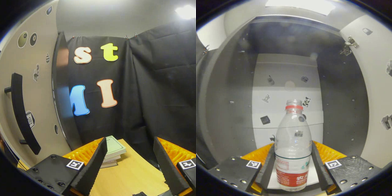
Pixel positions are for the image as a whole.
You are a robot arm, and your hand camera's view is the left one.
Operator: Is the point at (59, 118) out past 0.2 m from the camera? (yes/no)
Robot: Yes.
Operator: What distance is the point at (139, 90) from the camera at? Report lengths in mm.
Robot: 848
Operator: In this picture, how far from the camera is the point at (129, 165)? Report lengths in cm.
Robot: 47.8
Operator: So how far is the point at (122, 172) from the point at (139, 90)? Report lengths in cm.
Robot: 79.0
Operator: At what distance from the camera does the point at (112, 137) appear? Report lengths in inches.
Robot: 28.7
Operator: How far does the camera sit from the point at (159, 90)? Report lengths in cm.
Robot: 67.7
